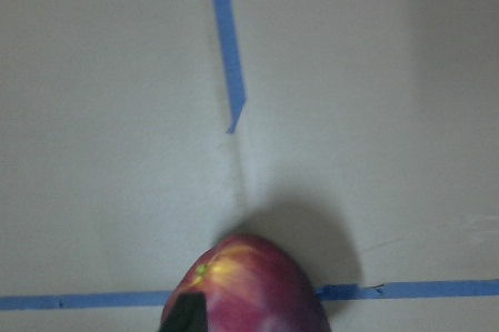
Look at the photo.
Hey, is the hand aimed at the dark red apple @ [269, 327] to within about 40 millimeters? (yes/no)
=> no
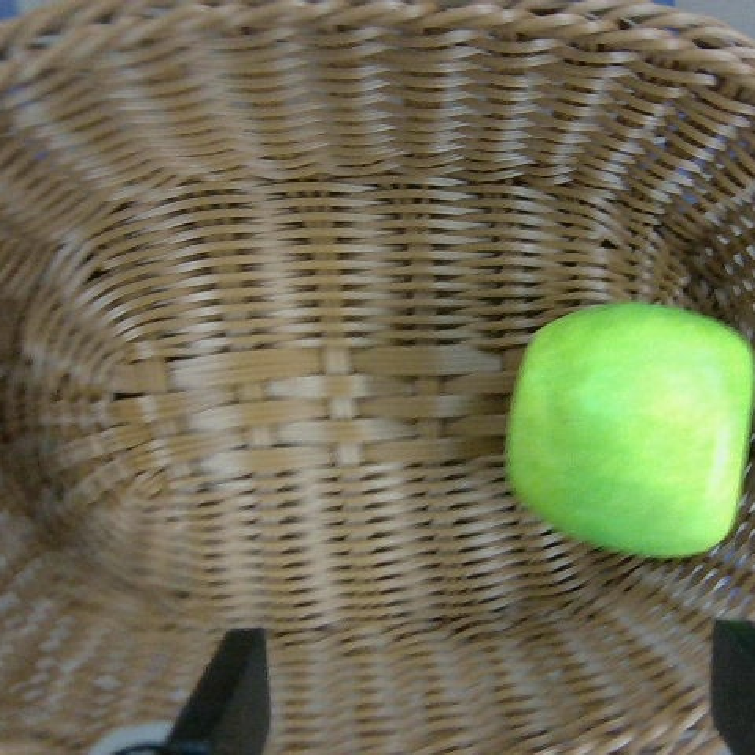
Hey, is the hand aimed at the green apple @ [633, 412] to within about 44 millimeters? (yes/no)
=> no
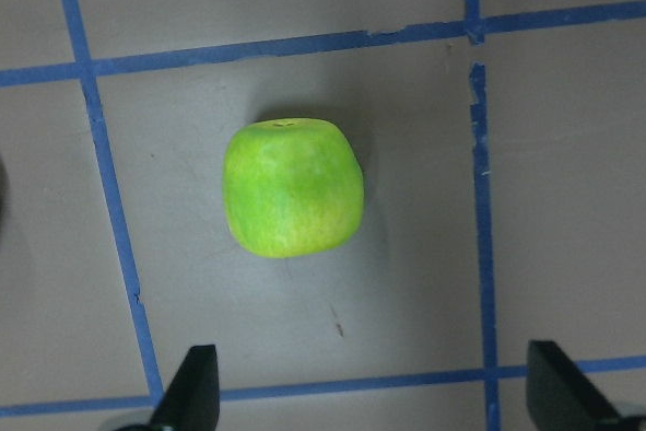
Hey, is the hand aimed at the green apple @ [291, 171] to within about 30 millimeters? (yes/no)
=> no
